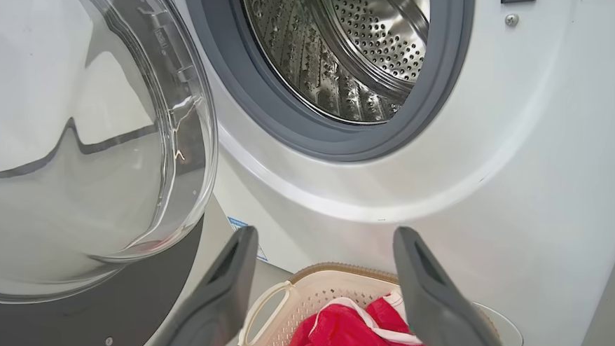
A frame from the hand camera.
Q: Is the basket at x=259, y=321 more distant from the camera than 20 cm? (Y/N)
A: Y
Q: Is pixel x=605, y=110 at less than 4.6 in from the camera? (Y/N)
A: N
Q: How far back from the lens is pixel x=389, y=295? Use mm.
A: 466 mm.
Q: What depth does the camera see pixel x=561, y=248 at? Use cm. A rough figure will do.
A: About 30 cm.
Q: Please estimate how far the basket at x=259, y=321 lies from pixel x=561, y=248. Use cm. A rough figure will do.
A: About 38 cm, straight-line.
